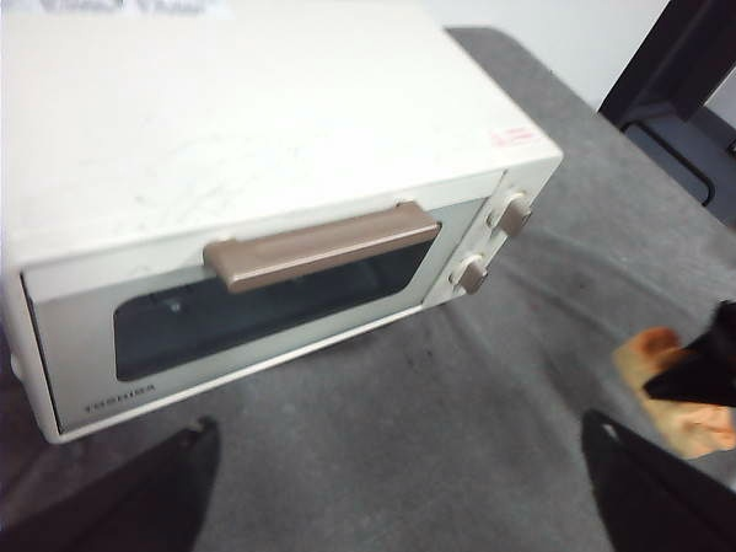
**Question:** Do I correct left or right to get aligned with the bar handle?
**Answer:** left

**Question:** How far forward until the jaws are level with the bar handle? Round it. Don't use digits.
**Answer:** eighteen centimetres

